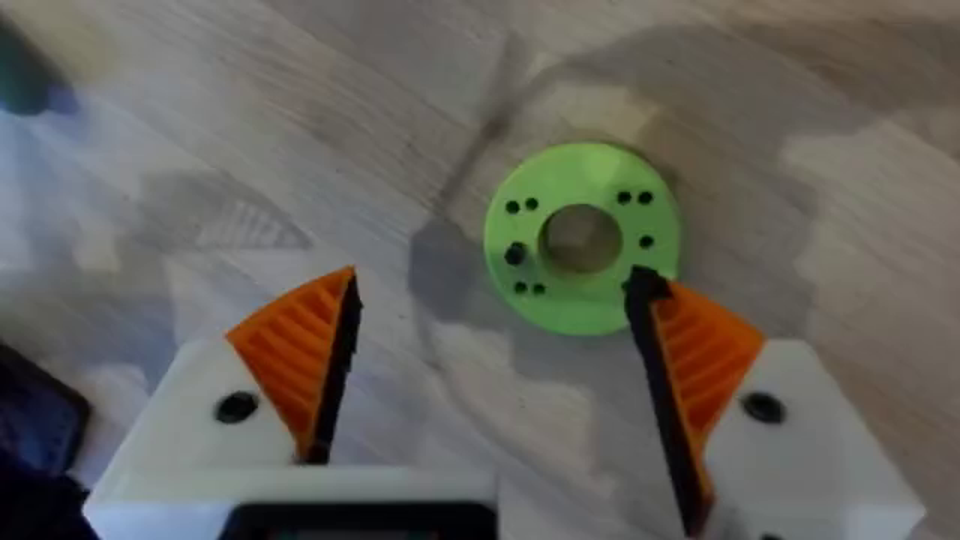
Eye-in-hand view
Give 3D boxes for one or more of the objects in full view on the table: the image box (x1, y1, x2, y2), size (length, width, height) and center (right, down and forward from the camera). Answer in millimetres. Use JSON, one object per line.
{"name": "green plastic ring", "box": [484, 142, 681, 336], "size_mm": [87, 80, 20], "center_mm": [45, -15, 250]}

